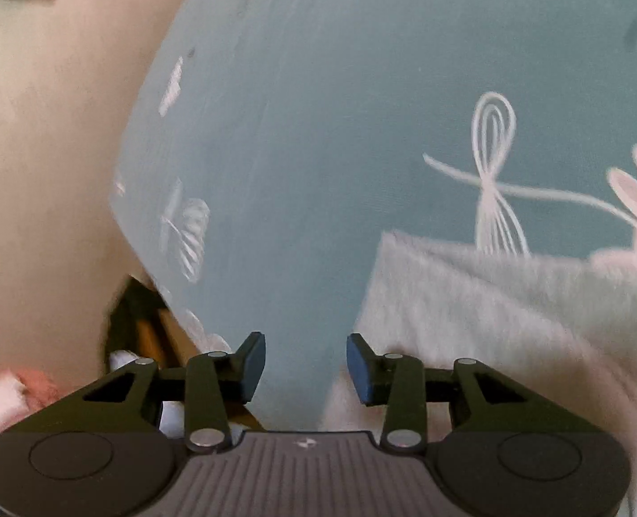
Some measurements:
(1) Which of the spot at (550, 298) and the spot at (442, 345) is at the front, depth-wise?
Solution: spot at (550, 298)
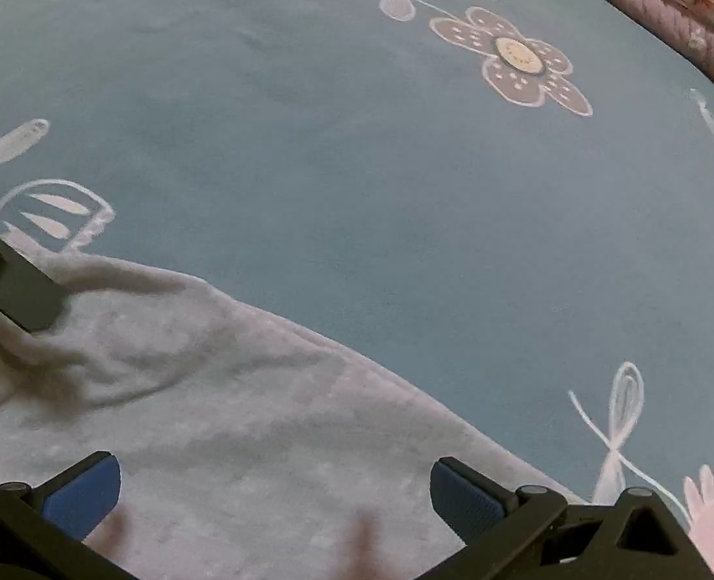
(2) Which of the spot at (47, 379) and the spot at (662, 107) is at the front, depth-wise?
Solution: spot at (47, 379)
